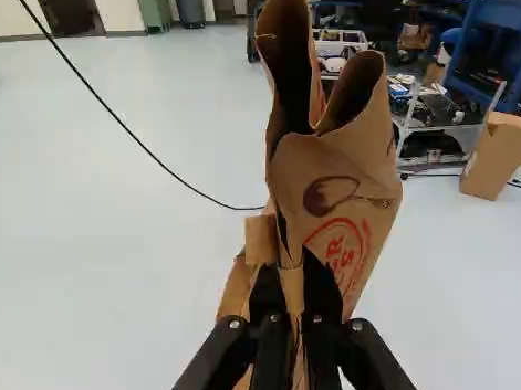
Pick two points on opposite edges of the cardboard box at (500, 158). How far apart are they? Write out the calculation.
Real span ≈ 25.3 cm
Endpoints: (475, 147), (518, 166)
Span in pixels = √((518 - 475)² + (166 - 147)²) = 47 px
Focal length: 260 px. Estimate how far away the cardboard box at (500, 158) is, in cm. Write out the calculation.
Depth = focal length × real span / span in pixels = 260 × 25.3 / 47 = 140.0 cm
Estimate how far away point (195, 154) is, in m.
1.94
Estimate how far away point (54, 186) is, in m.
1.63
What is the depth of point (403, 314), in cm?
105.4
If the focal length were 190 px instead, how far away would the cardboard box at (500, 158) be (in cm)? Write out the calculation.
Depth = focal length × real span / span in pixels = 190 × 25.3 / 47 = 102.3 cm
